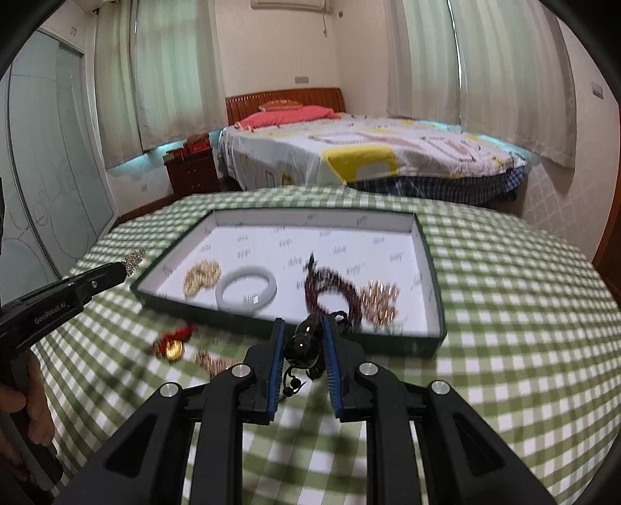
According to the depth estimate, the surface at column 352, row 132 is 83.1 cm from the camera.
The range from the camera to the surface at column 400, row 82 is 144.5 cm.
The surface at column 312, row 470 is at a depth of 11.4 cm.
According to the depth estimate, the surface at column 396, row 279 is 25.0 cm from the camera.
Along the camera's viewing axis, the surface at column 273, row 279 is 26.0 cm out.
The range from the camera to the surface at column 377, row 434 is 4.7 cm.
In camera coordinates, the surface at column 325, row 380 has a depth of 17.0 cm.
